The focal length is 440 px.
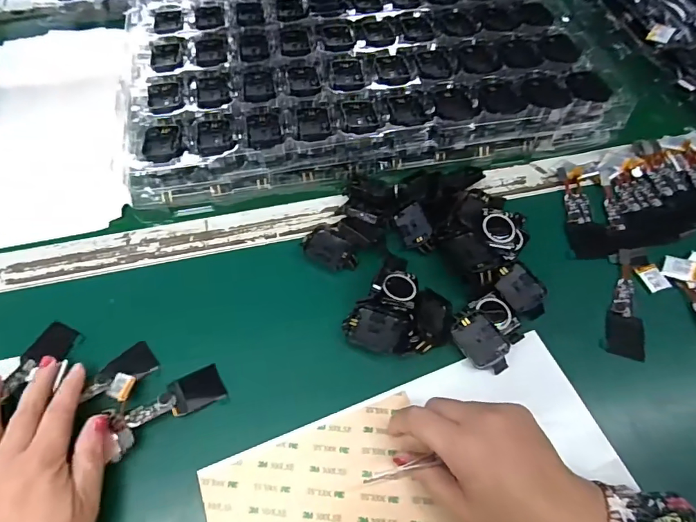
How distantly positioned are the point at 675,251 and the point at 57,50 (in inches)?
28.22

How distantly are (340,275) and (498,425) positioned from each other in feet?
0.565

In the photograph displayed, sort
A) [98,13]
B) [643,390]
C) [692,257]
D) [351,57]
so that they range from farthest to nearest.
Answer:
[98,13]
[351,57]
[692,257]
[643,390]

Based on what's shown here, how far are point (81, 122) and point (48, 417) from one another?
33.6 cm

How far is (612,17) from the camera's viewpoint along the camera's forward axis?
0.592 metres

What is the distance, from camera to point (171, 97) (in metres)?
0.431

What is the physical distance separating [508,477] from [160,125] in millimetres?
402

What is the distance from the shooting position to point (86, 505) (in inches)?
10.79

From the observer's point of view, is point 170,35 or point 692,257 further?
point 170,35

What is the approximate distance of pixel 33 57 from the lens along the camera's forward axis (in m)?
0.525

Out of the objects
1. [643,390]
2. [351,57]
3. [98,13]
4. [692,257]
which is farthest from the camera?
[98,13]

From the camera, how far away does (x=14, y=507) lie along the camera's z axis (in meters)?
0.252

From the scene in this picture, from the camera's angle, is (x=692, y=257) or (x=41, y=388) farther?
(x=692, y=257)

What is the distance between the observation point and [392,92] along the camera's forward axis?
44.0 centimetres

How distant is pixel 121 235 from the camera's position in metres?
0.405

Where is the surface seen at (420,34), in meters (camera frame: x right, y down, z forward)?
(0.081, -0.256, 0.493)

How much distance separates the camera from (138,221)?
423 millimetres

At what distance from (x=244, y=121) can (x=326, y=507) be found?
333 millimetres

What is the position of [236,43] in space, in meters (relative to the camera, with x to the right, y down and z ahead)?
(-0.124, -0.242, 0.477)

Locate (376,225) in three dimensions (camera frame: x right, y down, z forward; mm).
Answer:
(25, -33, 402)

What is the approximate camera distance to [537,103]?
16.89 inches

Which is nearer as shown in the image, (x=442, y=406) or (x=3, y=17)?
(x=442, y=406)
